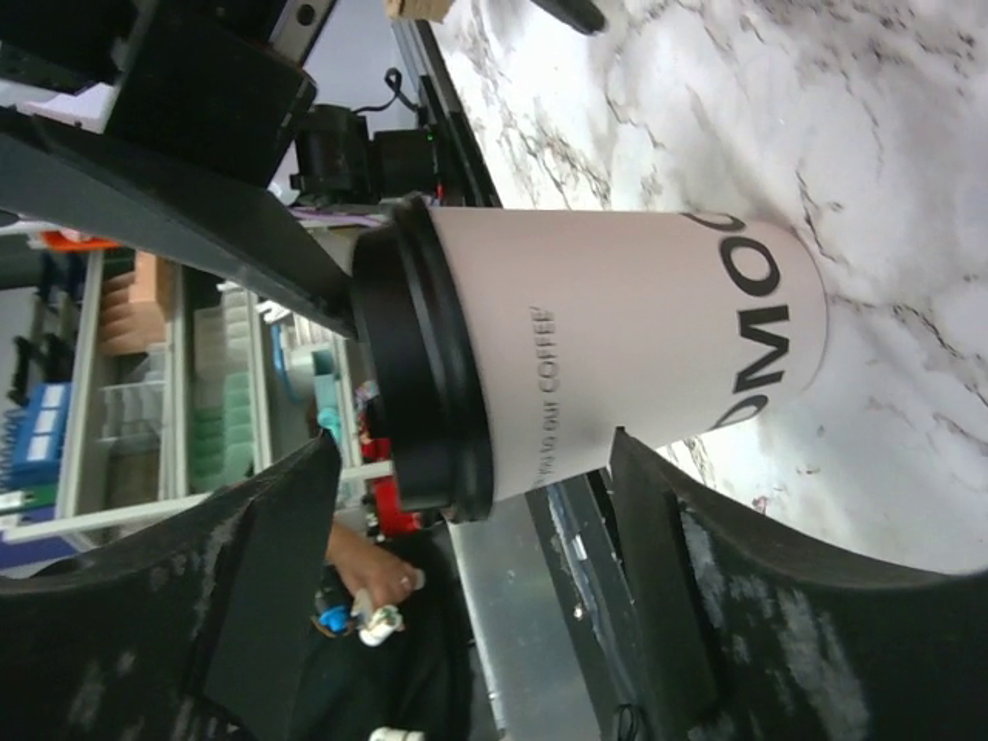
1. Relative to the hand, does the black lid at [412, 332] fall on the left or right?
Going by the photo, left.
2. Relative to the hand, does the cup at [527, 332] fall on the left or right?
Going by the photo, right.
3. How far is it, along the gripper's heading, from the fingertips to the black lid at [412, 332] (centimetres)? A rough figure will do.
The black lid at [412, 332]: 1 centimetre.
